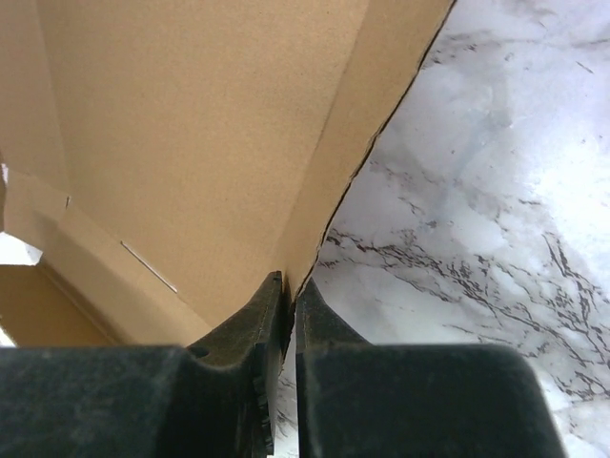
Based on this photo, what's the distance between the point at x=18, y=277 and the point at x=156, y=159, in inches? About 6.3 inches, straight-line.
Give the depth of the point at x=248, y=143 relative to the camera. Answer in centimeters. 19.1 centimeters.
